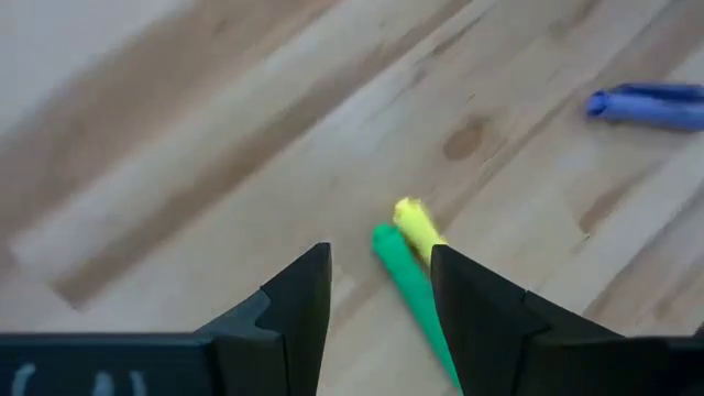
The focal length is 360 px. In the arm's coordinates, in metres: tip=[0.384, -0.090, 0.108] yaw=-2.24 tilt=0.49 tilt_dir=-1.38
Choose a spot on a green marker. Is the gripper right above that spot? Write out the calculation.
Green marker: at (392, 249)
Spot straight below the gripper: (315, 238)
Error right in the picture ≈ 0.041 m
Error up in the picture ≈ -0.006 m
Picture right, in the arm's axes = (cos(yaw), sin(yaw)) = (cos(-2.24), sin(-2.24)) = (-0.620, -0.784)
Picture up, in the arm's axes = (-sin(yaw), cos(yaw)) = (0.784, -0.620)
Move = error right × picture right + error up × picture up = 0.041 × (-0.620, -0.784) + (-0.006) × (0.784, -0.620) = (-0.030, -0.028) m
New position = tip + move = (0.384, -0.090) + (-0.030, -0.028) = (0.354, -0.118) m
Length of the move = √((-0.030)² + (-0.028)²) = 0.041 m
Lined up (within 0.02 m)? 0.041 ≥ 0.02, so no
